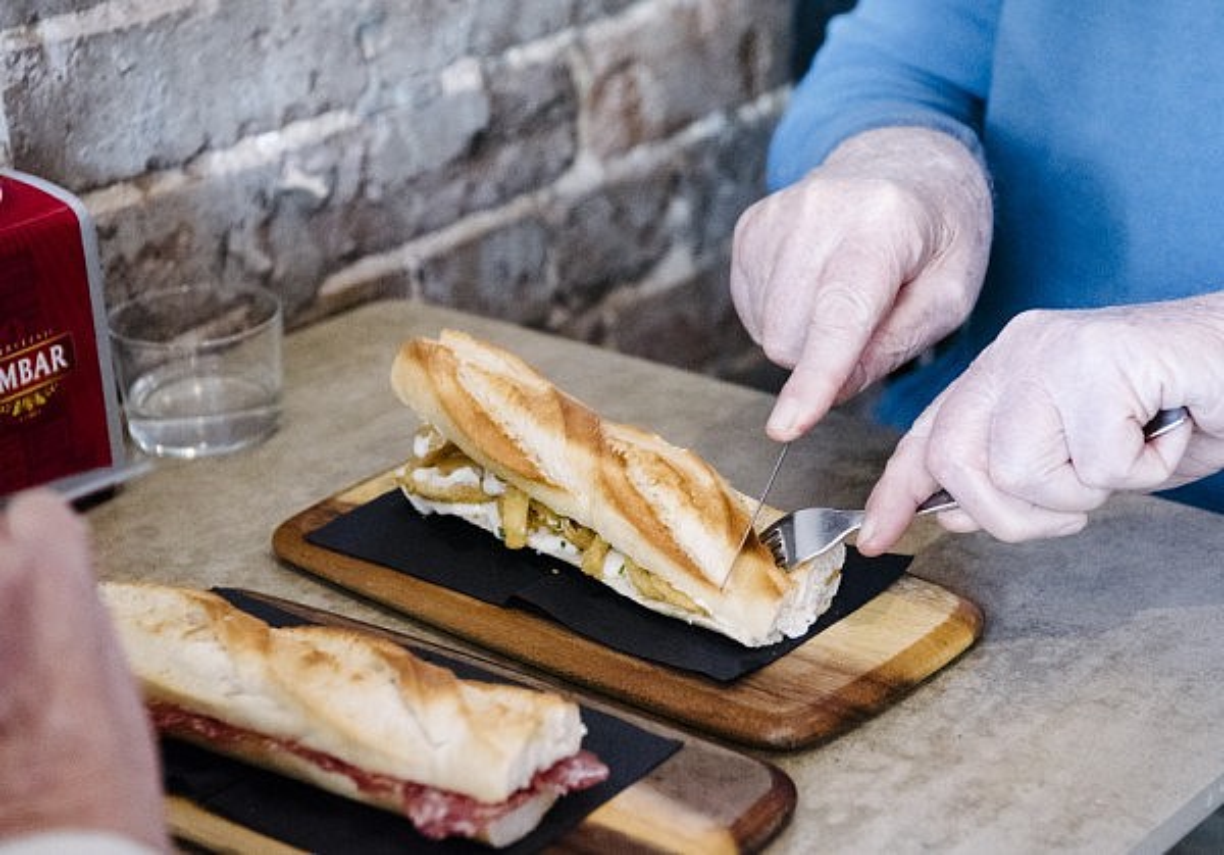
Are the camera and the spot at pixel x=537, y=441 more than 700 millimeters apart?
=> yes
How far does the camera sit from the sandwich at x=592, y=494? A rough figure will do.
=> roughly 1183 millimeters
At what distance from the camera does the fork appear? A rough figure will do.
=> roughly 1178 millimeters
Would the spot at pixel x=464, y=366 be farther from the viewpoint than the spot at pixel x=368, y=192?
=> no
